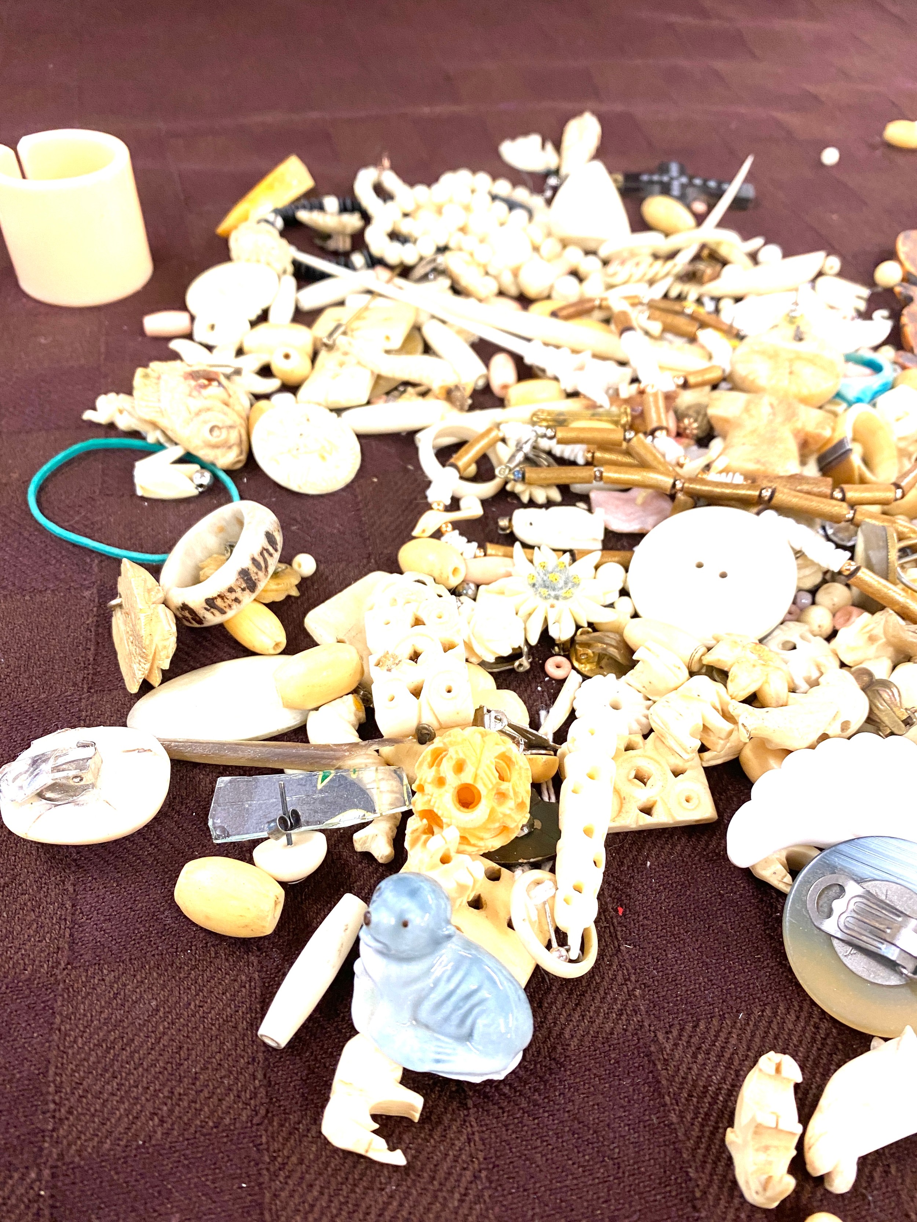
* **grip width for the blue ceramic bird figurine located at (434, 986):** 23 millimetres
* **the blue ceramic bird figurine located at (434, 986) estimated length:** 35 millimetres
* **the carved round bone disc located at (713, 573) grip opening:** 34 millimetres
